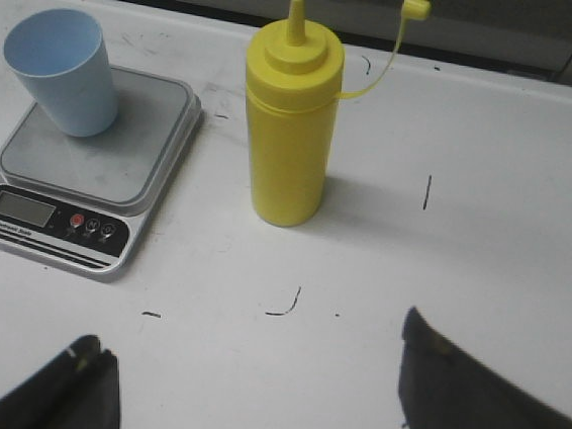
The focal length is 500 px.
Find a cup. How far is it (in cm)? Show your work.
Pixel: (54, 50)
Opposite edges: (34, 97), (103, 44)
Apparent span = sqrt((103 - 34)^2 + (97 - 44)^2) = 87 px
Actual span: about 6.8 cm
Distance = focal length * actual span / apparent span = 500 * 6.8 / 87 = 39.1 cm
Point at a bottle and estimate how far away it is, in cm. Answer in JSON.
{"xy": [294, 55], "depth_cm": 28.8}
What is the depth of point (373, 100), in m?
0.501
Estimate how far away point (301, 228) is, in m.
0.433
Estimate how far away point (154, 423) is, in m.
0.359
